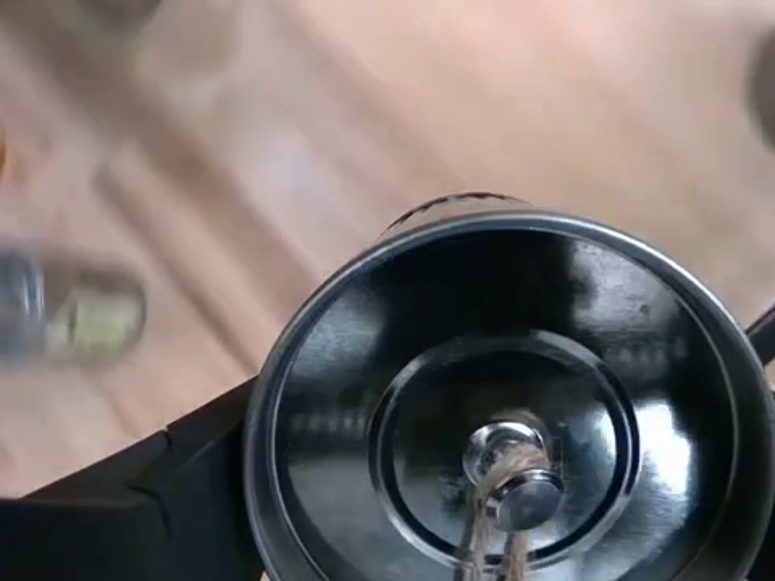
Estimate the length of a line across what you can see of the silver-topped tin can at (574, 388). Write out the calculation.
True span ≈ 7.7 cm
Edge pixels: (255, 388), (767, 388)
Span in pixels = 767 - 255 = 512 px
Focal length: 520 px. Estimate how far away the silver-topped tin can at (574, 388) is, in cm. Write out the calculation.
Distance from the camera = focal length * true span / span in pixels = 520 * 7.7 / 512 = 7.8 cm
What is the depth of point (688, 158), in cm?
21.9
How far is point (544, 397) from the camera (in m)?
0.083
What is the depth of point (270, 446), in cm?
8.3
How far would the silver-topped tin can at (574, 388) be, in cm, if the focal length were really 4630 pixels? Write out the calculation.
Distance from the camera = focal length * true span / span in pixels = 4630 * 7.7 / 512 = 69.6 cm
